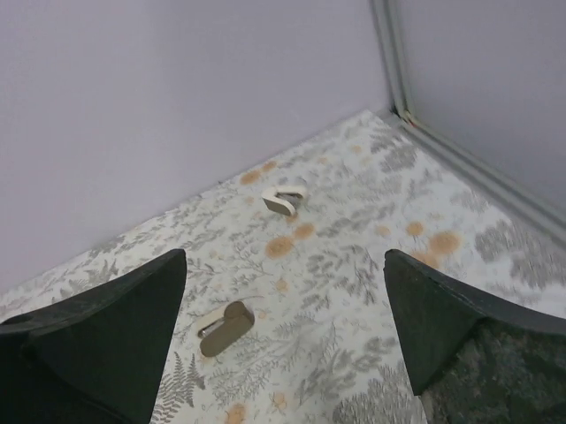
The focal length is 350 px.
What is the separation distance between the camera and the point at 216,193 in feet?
2.083

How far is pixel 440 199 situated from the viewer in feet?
1.372

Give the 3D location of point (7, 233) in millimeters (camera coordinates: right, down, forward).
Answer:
(-496, 31, 609)

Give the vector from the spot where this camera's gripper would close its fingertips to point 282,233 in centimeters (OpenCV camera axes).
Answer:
(-0.4, 0.6, 33.4)

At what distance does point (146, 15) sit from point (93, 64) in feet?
0.344

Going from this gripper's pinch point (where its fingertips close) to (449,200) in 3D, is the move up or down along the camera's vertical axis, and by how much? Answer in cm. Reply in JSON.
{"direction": "up", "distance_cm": 3.8}

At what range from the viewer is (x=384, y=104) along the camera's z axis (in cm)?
65.3

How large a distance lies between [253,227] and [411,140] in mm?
285

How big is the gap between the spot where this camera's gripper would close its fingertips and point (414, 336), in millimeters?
60

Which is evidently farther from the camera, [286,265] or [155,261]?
[286,265]

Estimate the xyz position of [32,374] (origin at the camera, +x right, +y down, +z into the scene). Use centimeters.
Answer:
(-4.5, 2.8, 6.0)

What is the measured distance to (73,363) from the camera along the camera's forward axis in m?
0.072

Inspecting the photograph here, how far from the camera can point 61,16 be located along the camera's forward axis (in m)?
0.452

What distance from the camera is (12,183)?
0.560m

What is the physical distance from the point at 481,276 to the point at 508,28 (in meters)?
0.248

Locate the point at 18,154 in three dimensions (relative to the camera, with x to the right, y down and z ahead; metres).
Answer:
(-0.421, -0.097, 0.537)

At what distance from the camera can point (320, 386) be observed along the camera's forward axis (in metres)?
0.313

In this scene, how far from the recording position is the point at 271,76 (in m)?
0.571

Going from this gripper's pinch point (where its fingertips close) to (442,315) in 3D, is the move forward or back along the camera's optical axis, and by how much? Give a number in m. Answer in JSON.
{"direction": "back", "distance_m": 0.055}

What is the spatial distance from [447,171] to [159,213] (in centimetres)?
50.2

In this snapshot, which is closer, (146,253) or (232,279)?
(232,279)

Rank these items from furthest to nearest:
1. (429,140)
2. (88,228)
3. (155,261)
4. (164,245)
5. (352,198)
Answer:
(88,228) > (164,245) > (429,140) > (352,198) > (155,261)

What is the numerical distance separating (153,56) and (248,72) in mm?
145

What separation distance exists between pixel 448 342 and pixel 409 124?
561 millimetres

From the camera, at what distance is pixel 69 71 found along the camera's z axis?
0.490 metres

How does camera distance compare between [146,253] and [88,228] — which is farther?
[88,228]

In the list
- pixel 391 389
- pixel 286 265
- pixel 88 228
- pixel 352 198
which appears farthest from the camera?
pixel 88 228
